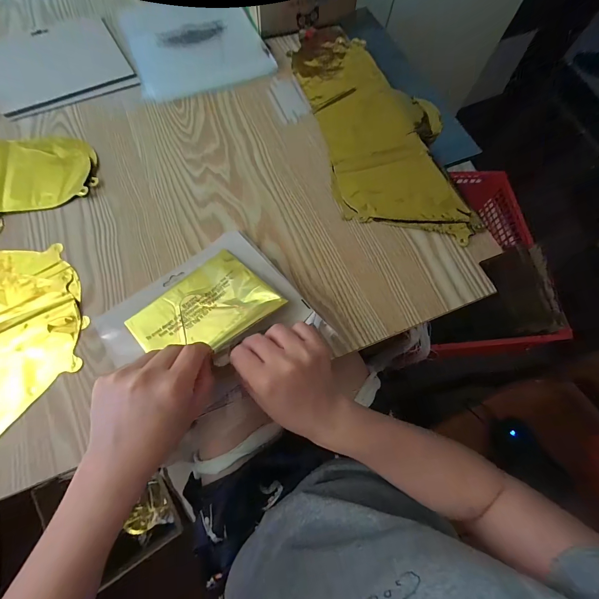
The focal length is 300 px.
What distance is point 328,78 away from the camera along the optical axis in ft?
1.653

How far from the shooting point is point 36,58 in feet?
1.613

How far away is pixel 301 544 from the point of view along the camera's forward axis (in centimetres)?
32.2

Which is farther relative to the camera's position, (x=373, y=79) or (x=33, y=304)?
(x=373, y=79)

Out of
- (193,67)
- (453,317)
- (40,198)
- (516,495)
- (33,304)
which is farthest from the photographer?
(453,317)

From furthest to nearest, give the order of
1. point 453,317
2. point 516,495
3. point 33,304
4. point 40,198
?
point 453,317 → point 40,198 → point 33,304 → point 516,495

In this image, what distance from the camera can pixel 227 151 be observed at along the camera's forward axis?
0.441 meters

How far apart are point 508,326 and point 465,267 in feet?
1.467

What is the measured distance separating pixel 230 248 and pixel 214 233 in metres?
0.037

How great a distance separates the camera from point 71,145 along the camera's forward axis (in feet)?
1.410

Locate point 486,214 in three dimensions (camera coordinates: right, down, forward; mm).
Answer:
(529, -241, 856)

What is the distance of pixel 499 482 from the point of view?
29.8 centimetres

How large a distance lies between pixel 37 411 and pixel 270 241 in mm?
307

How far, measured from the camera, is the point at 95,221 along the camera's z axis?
1.277 feet

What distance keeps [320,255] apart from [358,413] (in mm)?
193

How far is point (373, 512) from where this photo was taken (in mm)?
321

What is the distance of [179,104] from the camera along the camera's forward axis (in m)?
0.472

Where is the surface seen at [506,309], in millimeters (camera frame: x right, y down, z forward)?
(489, 24, 716)

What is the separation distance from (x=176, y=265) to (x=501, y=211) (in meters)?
0.851

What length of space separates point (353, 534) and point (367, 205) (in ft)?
1.251

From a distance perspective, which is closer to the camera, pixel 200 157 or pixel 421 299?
pixel 421 299

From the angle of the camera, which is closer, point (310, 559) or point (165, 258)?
point (310, 559)

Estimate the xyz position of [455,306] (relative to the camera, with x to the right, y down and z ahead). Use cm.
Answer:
(19.0, 0.9, 36.8)
